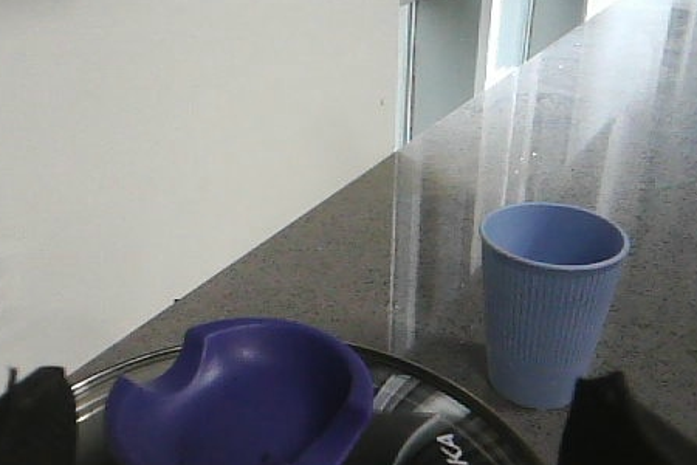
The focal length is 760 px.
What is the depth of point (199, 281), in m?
0.609
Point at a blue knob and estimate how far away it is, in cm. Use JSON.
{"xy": [239, 411], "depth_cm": 18.3}
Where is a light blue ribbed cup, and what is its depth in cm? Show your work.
Pixel: (549, 301)
Edge pixels: (555, 203), (555, 408)
Size in pixels = 408 - 203 = 205 px
Actual size ≈ 12.6 cm
Depth = focal length × actual size / size in pixels = 760 × 12.6 / 205 = 46.7 cm
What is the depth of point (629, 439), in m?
0.091
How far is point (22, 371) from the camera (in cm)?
46.6
